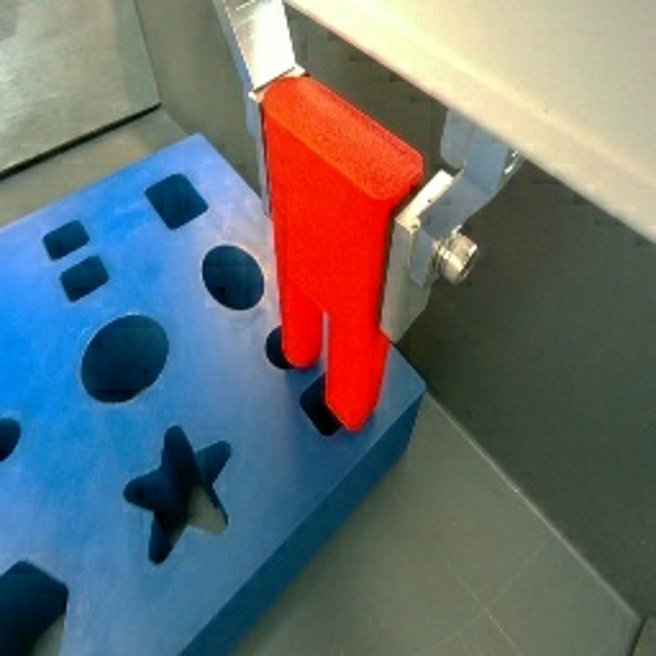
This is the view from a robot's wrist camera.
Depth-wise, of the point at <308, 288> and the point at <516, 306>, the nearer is the point at <308, 288>.
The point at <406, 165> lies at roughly 11.0 cm from the camera.
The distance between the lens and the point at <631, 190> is 6.1 cm.
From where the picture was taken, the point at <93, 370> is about 20.9 cm away.
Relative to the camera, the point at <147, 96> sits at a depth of 41.3 cm.
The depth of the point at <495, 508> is 22.0 cm.
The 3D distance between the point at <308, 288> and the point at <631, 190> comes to 10.6 cm.
